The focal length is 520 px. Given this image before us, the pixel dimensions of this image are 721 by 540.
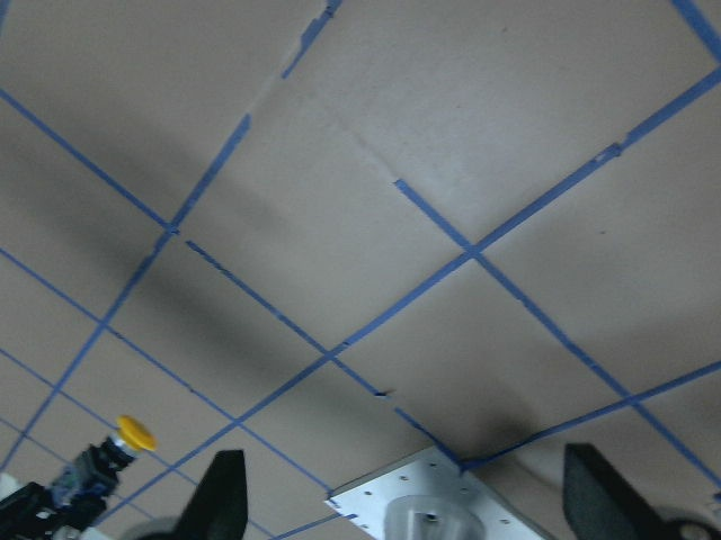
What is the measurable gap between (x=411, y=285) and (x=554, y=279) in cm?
14.3

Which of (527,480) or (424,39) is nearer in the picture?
(424,39)

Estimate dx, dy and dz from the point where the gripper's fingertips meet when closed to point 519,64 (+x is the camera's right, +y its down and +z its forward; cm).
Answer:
(10.9, -21.6, 24.4)

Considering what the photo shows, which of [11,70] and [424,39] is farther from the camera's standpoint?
[11,70]

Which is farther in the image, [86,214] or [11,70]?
[86,214]

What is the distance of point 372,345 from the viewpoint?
2.053ft

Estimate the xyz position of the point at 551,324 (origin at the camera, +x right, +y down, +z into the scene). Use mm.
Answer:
(193, 56, 537)

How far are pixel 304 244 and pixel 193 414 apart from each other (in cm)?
41.4

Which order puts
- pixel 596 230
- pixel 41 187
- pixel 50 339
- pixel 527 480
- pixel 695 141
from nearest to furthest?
pixel 695 141, pixel 596 230, pixel 41 187, pixel 527 480, pixel 50 339

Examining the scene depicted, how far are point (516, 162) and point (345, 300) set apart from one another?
246 mm

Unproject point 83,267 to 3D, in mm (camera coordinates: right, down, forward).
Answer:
(-363, -4, 681)

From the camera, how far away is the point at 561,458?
652 millimetres

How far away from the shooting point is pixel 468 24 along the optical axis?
0.398 meters

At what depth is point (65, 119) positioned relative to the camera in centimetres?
55.0

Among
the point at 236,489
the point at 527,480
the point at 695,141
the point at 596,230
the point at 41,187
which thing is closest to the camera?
the point at 236,489

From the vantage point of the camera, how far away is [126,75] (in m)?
0.501

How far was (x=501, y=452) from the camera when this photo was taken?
0.676 meters

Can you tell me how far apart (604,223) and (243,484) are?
411mm

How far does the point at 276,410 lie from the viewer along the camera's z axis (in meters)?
0.752

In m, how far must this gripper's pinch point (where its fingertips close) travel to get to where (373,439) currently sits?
0.599

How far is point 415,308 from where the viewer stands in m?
0.574

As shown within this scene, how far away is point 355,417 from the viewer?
2.341 feet

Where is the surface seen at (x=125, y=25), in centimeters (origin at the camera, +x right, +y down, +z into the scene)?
(-21.4, -22.1, 47.1)

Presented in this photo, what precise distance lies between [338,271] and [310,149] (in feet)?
0.466

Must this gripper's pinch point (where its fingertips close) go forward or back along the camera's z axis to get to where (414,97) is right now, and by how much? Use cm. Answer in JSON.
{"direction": "forward", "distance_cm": 28.0}

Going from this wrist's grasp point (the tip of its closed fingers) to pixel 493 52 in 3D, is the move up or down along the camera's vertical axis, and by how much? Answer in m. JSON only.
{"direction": "up", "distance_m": 0.226}

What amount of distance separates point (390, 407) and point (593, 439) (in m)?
0.246
